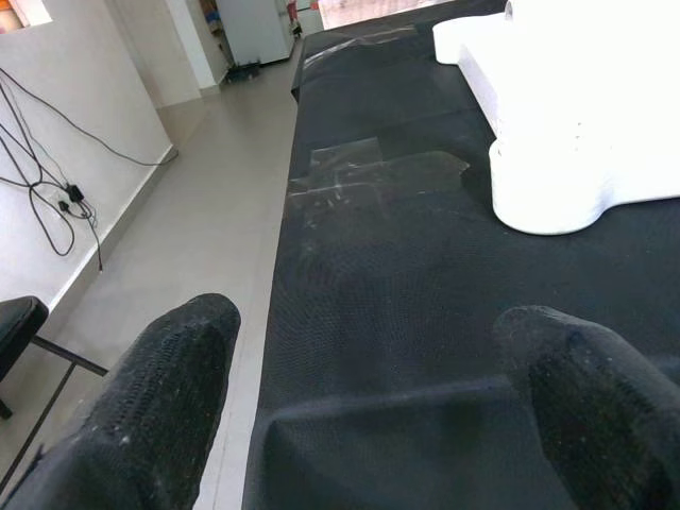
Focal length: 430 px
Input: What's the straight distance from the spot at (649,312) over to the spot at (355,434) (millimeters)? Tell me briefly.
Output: approx 140 mm
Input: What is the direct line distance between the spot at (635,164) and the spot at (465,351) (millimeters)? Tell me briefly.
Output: About 136 mm, straight-line.
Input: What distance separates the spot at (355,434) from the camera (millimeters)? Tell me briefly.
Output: Around 184 mm.
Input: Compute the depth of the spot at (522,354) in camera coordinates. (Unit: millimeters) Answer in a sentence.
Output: The depth is 88 mm.
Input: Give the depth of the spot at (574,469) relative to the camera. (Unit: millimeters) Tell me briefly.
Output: Somewhere near 73 mm.
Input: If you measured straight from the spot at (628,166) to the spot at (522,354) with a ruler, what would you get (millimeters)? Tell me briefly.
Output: roughly 194 mm
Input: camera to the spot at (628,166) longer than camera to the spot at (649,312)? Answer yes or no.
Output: Yes.
